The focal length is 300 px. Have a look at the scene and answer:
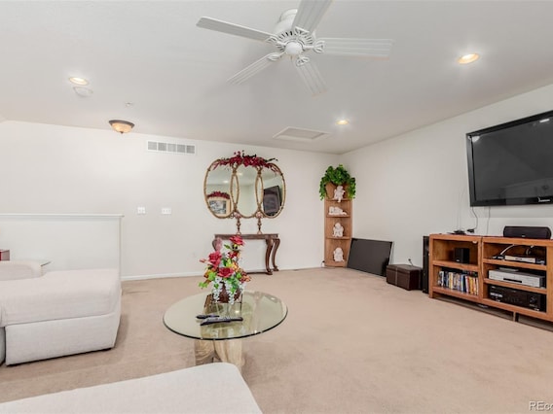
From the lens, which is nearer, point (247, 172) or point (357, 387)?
point (357, 387)

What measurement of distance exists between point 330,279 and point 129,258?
3.29 meters

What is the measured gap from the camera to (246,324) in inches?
69.2

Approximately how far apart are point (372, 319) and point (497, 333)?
1047 millimetres

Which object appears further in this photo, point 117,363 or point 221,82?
point 221,82

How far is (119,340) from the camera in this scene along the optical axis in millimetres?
2476

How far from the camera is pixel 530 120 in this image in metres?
2.99

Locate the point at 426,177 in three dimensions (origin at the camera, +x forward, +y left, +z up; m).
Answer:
(4.43, -2.27, 0.45)

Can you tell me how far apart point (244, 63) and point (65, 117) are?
10.0 feet

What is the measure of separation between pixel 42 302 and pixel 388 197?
15.8 feet

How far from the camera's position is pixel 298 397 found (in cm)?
166

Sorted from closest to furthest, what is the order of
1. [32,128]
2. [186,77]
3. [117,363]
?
1. [117,363]
2. [186,77]
3. [32,128]

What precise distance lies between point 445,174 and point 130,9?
4.06 m

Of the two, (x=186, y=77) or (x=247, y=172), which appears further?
(x=247, y=172)

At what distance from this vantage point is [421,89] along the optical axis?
317 centimetres

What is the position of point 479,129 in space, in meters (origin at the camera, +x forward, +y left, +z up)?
(3.64, -2.52, 0.96)

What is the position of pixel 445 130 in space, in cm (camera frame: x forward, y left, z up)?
(413, -238, 108)

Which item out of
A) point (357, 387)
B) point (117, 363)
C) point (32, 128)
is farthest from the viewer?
point (32, 128)

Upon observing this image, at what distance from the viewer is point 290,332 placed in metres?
2.58

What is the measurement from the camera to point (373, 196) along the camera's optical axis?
18.1 feet

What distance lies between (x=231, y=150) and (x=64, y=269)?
319 cm

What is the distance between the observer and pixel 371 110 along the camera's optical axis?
3807 millimetres

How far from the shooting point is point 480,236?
327 centimetres
